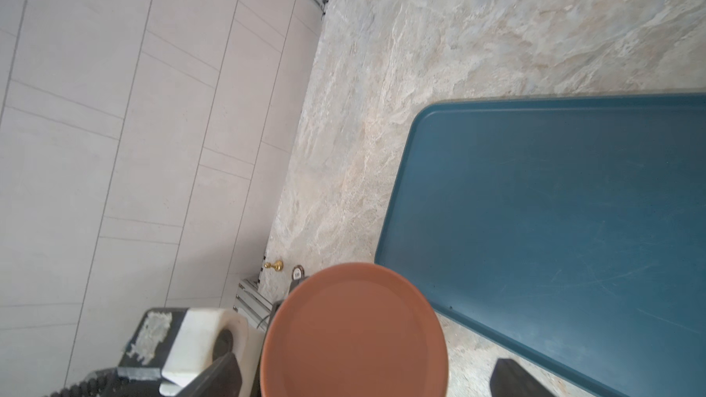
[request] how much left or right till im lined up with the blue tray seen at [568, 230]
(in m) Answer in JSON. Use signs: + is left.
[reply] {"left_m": -0.219}
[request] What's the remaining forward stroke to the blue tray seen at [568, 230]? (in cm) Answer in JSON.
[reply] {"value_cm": 18.9}
